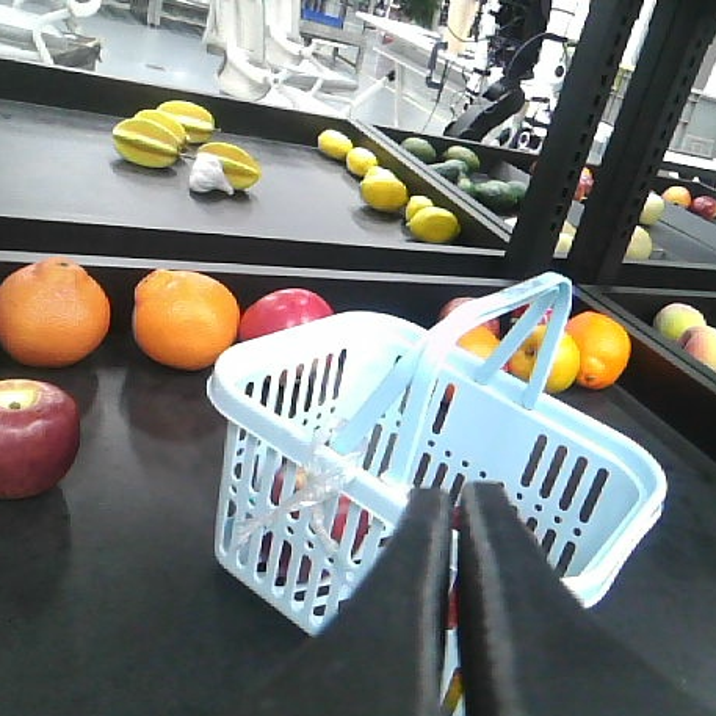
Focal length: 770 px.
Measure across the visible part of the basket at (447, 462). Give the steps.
True size ≈ 26.7 cm
Edges: (218, 507), (613, 430)
Apparent size = sqrt((613 - 218)^2 + (507 - 430)^2) = 402 px
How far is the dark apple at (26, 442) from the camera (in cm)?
52.2
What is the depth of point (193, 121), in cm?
134.2
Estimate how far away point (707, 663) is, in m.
0.577
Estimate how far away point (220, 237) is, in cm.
87.2
